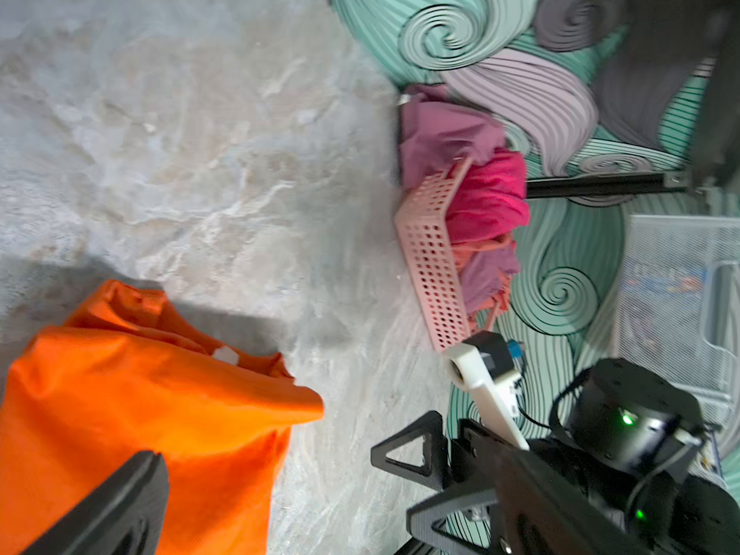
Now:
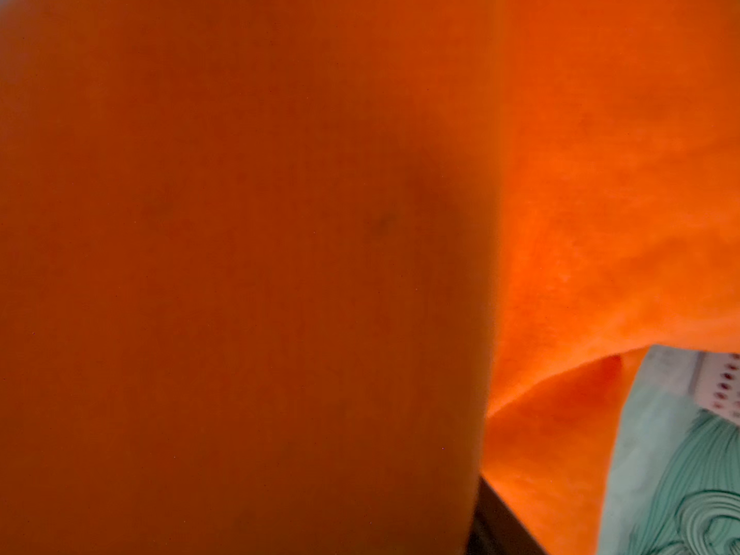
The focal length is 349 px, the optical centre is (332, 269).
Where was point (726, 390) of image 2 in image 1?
[446, 342]
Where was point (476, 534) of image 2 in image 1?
on the gripper
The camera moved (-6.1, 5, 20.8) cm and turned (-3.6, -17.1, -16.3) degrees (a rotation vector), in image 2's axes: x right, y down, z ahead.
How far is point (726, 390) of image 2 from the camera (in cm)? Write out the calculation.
Match in image 1: (446, 342)
Lens distortion: small, but non-square pixels can throw off triangulation
Estimated depth ≈ 36.8 cm
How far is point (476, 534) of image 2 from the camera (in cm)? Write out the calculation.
Match in image 1: it moves with the camera, so can't triangulate
Estimated depth ≈ 7.0 cm
